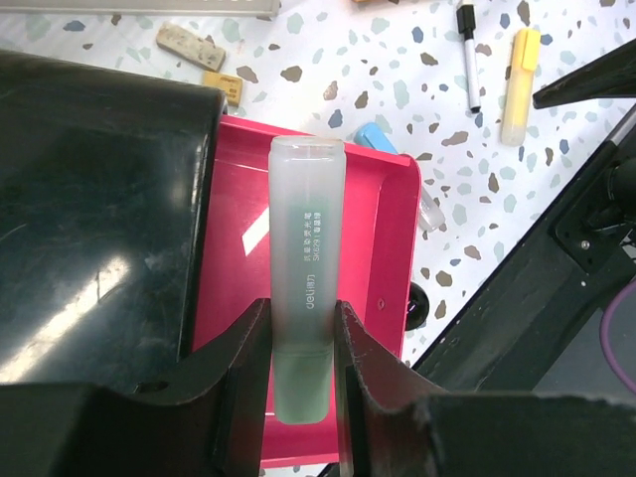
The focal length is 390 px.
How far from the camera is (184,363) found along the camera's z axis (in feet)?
0.276

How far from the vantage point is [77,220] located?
0.494 ft

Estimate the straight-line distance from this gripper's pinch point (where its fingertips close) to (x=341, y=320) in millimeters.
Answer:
36

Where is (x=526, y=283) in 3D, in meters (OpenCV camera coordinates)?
(0.209, 0.043, 0.399)

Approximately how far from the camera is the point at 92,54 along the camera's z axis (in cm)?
31.8

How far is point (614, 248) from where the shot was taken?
1.353 feet

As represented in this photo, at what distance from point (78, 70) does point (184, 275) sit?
96 mm

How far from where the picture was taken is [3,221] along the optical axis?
0.146 metres

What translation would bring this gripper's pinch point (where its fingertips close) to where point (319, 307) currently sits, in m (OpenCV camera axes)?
(0.007, -0.002, -0.018)

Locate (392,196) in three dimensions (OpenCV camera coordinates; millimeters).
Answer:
(41, -27, 233)

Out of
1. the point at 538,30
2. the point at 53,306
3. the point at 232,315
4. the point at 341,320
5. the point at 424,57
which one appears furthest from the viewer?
the point at 538,30

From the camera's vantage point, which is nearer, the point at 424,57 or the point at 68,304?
the point at 68,304

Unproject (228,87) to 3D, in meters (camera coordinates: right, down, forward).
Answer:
(-0.082, -0.131, 0.329)

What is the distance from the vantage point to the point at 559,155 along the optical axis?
0.411 metres

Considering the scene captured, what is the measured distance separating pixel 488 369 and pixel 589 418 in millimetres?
402

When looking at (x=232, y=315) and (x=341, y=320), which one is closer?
(x=341, y=320)

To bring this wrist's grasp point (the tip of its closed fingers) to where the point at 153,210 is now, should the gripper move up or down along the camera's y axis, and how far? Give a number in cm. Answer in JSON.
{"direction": "up", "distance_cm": 3.7}

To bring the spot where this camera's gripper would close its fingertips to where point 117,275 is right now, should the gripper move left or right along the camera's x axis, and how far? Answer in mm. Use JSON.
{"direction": "left", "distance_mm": 74}

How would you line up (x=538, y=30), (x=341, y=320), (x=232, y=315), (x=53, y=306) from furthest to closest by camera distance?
(x=538, y=30) → (x=232, y=315) → (x=53, y=306) → (x=341, y=320)

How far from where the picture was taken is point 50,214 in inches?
5.86

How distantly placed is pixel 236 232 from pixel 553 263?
1.140 ft

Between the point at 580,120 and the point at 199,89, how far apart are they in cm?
41.9

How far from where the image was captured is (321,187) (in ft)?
0.375

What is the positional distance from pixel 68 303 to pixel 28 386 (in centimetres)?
13.9

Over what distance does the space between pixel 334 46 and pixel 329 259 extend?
0.990 feet

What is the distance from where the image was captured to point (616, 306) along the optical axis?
419mm

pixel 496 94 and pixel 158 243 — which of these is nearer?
pixel 158 243
